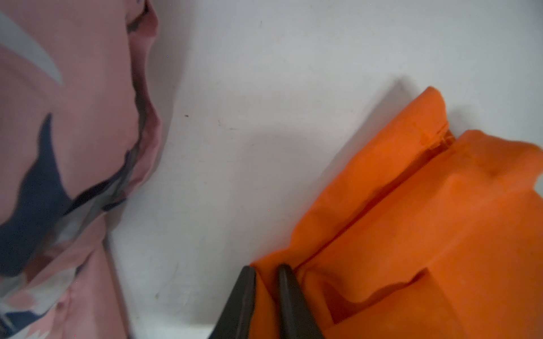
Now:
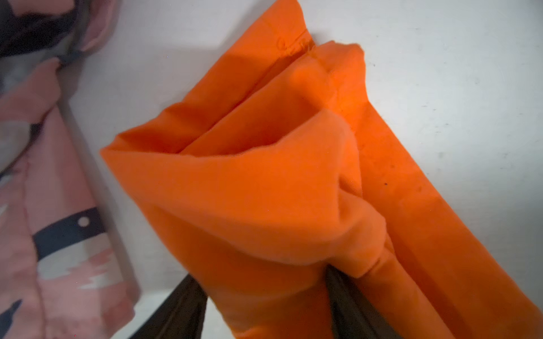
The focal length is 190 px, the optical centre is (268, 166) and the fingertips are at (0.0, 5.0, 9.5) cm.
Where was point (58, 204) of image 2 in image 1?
out of view
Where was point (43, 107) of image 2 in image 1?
[89, 251]
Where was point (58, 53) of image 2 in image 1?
[106, 201]
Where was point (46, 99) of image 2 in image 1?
[93, 244]
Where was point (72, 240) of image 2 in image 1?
out of view
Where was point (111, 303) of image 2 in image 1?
out of view
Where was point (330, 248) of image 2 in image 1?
out of view
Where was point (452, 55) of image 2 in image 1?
out of view
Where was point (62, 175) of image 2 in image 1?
[97, 322]
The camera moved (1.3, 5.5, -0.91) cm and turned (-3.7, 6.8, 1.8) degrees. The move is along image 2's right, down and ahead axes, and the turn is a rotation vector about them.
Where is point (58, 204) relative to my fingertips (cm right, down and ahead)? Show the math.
Same point in image 1: out of view, so can't triangulate
Depth by eye ≈ 8.3 cm
Right of the camera = (x − centre x) × depth ÷ focal length = (58 − 268) × 8.3 ÷ 190 = -9.2 cm
Down from the camera = (y − centre y) × depth ÷ focal length = (204 − 166) × 8.3 ÷ 190 = 1.7 cm
From the fingertips = (right, down, depth) − fingertips = (-9.2, 1.7, 8.3) − (0.0, 5.0, 9.5) = (-9.2, -3.3, -1.2) cm
Between the fingers? no
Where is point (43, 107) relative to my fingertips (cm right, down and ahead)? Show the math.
Same point in image 1: (89, 251)
Lens distortion: small
Corrected for the turn = (89, 251) rotated by (3.7, -6.8, -1.8) degrees = (50, 253)
Disparity in y = 253 − 107 = 146 px
Pixels from centre = 253 − 166 = 87 px
Depth = (focal length × move down − pixels from centre × move ahead) ÷ disparity = (190 × 5.5 − 87 × (-0.91)) ÷ 146 = (1045 − (-79.17)) ÷ 146 = 1124.17 ÷ 146 = 7.7 cm
Right of the camera ≈ -9.1 cm
Down from the camera ≈ -2.2 cm
From the fingertips = (right, down, depth) − fingertips = (-9.1, -2.2, 7.7) − (0.0, 5.0, 9.5) = (-9.1, -7.2, -1.8) cm
Between the fingers? no
